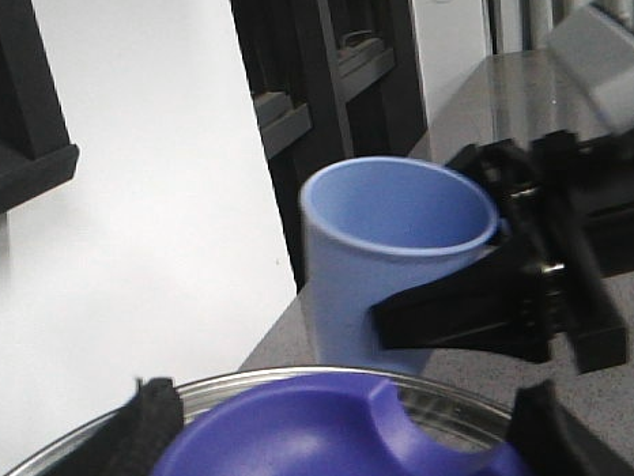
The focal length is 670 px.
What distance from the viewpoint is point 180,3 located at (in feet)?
2.205

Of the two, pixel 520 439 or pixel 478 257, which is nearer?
pixel 520 439

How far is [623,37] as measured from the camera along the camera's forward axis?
24.4 centimetres

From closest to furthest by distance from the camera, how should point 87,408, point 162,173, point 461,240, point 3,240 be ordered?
point 461,240 → point 3,240 → point 87,408 → point 162,173

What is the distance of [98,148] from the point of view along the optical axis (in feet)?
1.845

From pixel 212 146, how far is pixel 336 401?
63.2 cm

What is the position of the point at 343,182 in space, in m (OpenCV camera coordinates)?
(0.013, -0.026, 0.315)

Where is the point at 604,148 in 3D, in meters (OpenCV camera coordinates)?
(0.124, -0.038, 0.284)

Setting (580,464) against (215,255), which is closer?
(580,464)

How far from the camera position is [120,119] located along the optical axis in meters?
0.587

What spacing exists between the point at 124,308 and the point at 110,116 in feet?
0.536

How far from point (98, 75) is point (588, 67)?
1.397 feet

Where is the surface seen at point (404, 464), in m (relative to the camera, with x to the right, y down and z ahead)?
(0.014, 0.036, 0.107)

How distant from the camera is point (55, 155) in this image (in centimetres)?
43.6

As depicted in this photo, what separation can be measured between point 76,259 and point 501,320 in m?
0.372

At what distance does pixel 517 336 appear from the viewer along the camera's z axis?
0.280 meters

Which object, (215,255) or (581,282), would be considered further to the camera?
(215,255)

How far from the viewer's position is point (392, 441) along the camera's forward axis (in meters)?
0.110

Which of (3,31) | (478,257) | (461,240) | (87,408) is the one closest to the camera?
(478,257)

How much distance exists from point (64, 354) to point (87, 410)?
5.3cm

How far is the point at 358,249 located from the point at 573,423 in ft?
0.583

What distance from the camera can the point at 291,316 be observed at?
845mm

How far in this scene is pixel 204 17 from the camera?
2.330ft
